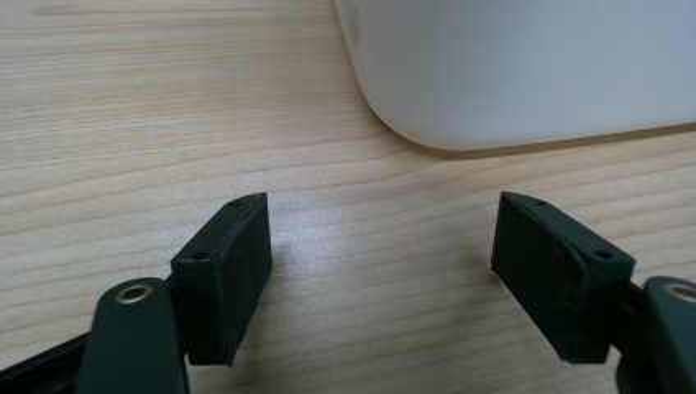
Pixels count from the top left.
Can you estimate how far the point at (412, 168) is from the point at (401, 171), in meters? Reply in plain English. distance from the point at (401, 171) to the point at (412, 168) is roughly 0.004 meters
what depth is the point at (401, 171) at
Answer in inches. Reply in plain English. The point at (401, 171) sits 4.9 inches from the camera.
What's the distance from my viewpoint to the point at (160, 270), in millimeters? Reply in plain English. Measured from the camera, the point at (160, 270) is 104 millimeters away.
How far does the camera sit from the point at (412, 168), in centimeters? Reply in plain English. The distance from the camera to the point at (412, 168) is 12.5 centimeters.
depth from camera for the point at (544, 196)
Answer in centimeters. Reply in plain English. Measured from the camera, the point at (544, 196) is 12.0 centimeters away.
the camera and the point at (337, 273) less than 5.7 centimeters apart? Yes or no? no
